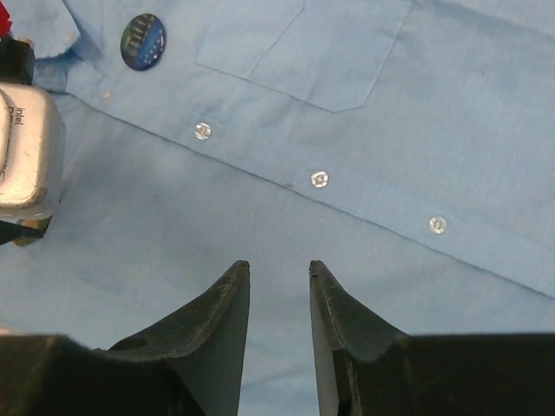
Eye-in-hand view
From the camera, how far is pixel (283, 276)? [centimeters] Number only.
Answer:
27.0
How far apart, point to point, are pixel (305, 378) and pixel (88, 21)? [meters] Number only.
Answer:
0.317
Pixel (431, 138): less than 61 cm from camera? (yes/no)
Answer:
yes
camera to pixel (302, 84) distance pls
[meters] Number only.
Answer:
0.277
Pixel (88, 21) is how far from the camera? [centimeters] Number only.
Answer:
31.4
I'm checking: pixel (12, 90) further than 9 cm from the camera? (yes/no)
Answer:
yes
